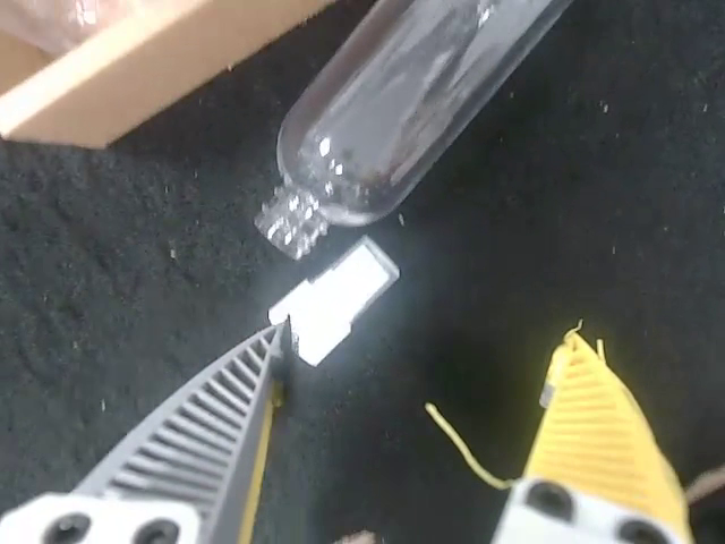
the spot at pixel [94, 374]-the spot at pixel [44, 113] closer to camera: the spot at pixel [44, 113]
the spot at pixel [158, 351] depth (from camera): 18 cm
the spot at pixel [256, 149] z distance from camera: 18 cm
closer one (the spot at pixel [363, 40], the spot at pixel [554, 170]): the spot at pixel [363, 40]
